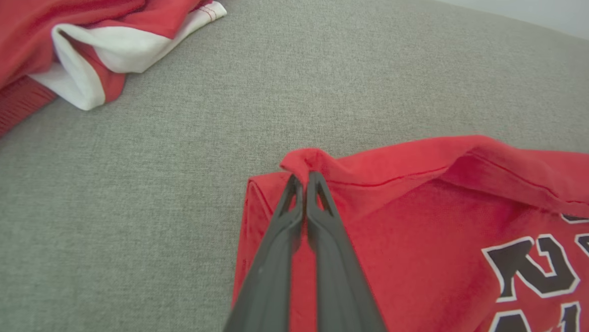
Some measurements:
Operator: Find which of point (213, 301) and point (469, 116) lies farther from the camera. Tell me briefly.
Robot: Probably point (469, 116).
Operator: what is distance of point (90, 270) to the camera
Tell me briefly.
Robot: It's about 12.1 centimeters away.
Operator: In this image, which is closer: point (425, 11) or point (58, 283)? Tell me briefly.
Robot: Point (58, 283), by the look of it.
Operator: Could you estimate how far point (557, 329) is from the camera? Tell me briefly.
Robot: Point (557, 329) sits about 13.6 centimeters away.
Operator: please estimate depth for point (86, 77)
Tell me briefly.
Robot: It's about 12.8 centimeters away.
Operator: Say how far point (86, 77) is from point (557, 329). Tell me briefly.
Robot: I'd say 30.4 centimeters.
